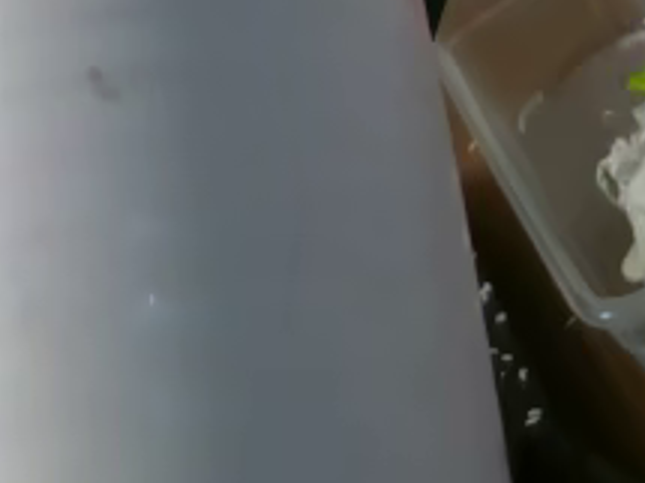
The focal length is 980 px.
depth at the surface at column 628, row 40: 64 cm
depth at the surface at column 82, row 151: 7 cm
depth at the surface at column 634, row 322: 37 cm
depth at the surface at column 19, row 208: 7 cm
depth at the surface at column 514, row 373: 51 cm
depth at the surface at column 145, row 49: 7 cm
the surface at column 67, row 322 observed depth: 7 cm
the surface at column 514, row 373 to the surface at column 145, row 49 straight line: 46 cm
